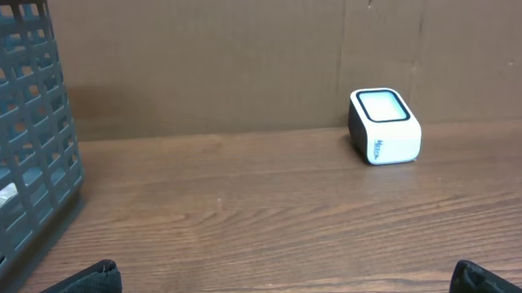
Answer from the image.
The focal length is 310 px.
Along the camera's viewing axis, the basket @ [25, 157] is 0.298 m out.
To line up with the basket @ [25, 157], the gripper must shift left.
